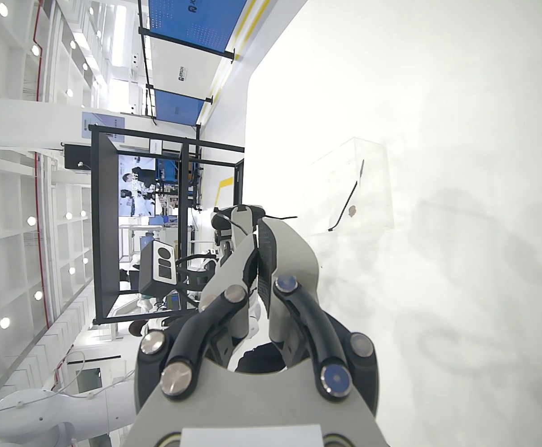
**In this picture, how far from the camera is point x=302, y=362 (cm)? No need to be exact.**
Somewhere near 6 cm.

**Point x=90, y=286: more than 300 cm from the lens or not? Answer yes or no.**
yes

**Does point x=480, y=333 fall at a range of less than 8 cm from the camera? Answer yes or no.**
no

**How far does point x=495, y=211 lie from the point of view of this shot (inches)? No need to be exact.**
6 in from the camera.

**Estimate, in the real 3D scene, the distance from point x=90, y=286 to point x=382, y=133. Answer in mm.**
That's roughly 5670 mm.

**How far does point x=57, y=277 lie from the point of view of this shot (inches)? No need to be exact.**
133 in or so.

